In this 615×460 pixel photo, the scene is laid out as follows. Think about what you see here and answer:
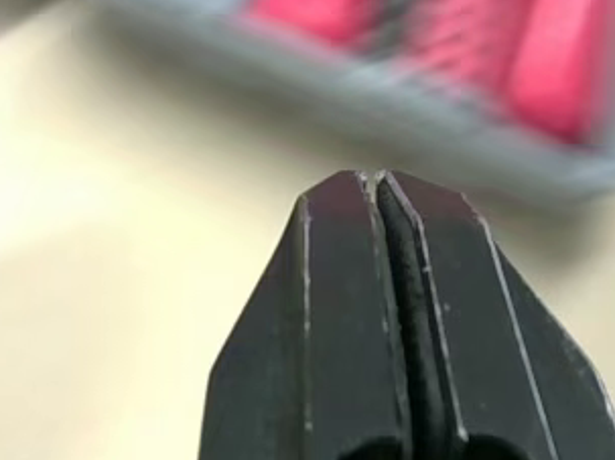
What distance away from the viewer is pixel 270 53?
0.523ft

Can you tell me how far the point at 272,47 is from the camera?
158mm

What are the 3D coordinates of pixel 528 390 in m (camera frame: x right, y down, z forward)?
(0.017, 0.013, 0.061)

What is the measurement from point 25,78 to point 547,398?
0.131 meters

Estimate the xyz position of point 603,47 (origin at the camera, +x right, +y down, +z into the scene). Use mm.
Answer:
(65, -40, 173)

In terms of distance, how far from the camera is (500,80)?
6.42 inches

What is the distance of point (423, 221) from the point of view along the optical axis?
2.95 inches

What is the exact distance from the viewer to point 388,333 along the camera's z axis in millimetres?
64

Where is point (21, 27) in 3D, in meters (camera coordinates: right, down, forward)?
(-0.058, -0.041, 0.165)

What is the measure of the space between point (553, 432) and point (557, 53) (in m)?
0.122

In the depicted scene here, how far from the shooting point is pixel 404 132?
0.537 ft

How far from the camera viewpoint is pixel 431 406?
61mm

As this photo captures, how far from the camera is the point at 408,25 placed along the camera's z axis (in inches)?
6.58

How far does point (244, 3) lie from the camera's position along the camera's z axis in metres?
0.162
